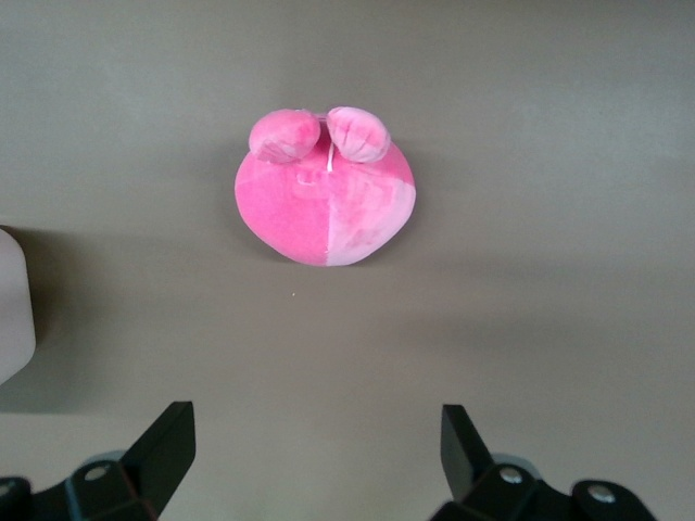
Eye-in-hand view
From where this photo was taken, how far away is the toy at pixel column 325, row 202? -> 37.3 cm
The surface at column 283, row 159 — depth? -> 34.6 cm
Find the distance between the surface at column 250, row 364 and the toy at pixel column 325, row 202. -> 28.8 cm
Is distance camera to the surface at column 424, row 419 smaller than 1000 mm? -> yep
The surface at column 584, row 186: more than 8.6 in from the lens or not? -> yep
